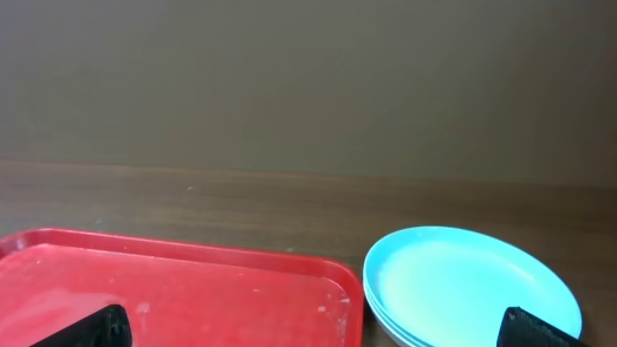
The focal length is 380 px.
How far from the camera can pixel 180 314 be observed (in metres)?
0.342

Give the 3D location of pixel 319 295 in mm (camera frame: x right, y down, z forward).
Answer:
(11, 118, 365)

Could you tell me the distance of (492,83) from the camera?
0.543m

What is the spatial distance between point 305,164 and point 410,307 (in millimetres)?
330

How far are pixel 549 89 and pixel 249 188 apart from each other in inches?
17.90

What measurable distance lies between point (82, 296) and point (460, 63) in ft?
1.764

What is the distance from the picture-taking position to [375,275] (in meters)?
0.373

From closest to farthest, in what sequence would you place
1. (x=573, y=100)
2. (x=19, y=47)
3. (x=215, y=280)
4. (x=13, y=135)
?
(x=215, y=280) → (x=573, y=100) → (x=19, y=47) → (x=13, y=135)

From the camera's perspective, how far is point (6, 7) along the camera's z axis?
0.584m

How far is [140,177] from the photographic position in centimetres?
62.1

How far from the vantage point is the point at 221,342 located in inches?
12.31

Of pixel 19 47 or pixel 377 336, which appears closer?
pixel 377 336

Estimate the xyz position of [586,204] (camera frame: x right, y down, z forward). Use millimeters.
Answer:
(398, 45, 535)

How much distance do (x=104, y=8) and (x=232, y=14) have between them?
19.1 centimetres

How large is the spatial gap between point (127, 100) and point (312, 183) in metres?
0.327

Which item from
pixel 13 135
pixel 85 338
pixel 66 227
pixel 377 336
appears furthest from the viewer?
pixel 13 135

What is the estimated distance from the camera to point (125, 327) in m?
0.094

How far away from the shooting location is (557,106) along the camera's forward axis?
0.545m

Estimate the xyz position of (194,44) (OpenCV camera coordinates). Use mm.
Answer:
(-168, -190, 572)

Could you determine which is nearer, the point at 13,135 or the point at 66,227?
the point at 66,227

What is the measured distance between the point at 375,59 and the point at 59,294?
473 millimetres

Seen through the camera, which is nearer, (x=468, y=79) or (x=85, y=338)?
(x=85, y=338)

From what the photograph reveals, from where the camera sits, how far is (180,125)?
0.628m
